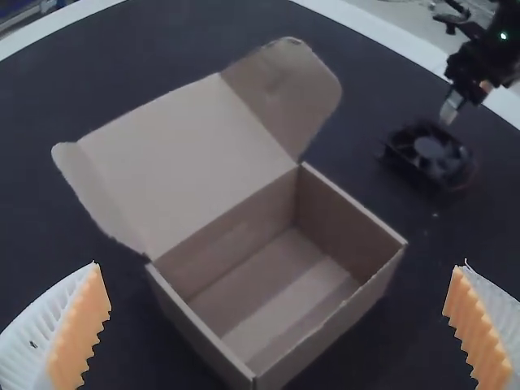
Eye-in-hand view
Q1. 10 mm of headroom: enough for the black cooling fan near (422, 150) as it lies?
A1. No

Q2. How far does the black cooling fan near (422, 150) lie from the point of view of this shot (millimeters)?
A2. About 540 mm

